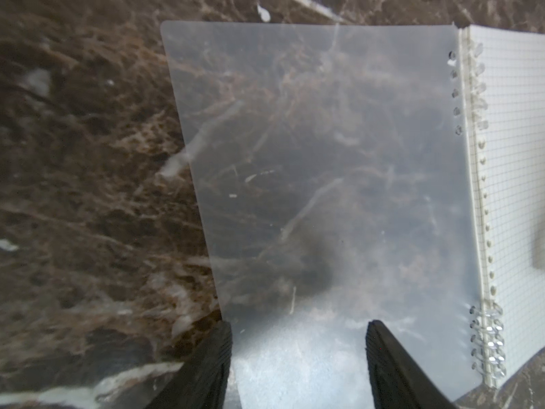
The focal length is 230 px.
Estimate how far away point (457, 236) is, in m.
0.14
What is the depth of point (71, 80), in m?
0.08
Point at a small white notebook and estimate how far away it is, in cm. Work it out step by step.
Location: (528, 125)
Opposite edges: (524, 32), (538, 349)
Span in the image = √((538 - 524)² + (349 - 32)²) = 317 px
Actual span ≈ 22.1 cm
Depth = focal length · actual span / span in the image = 230 · 22.1 / 317 = 16.0 cm
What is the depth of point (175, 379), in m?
0.07
